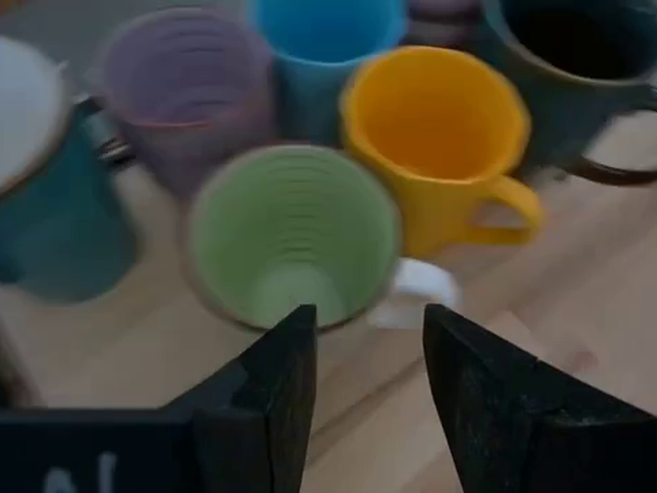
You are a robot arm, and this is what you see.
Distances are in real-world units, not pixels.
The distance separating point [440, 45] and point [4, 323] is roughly 304mm.
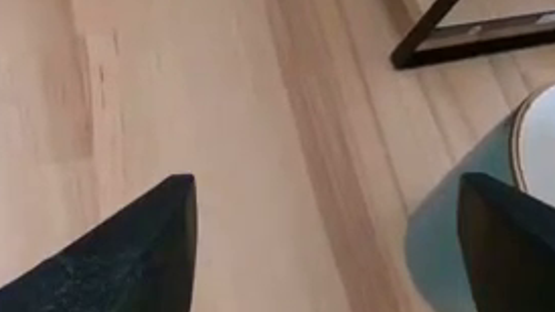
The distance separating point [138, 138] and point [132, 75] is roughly 38mm.
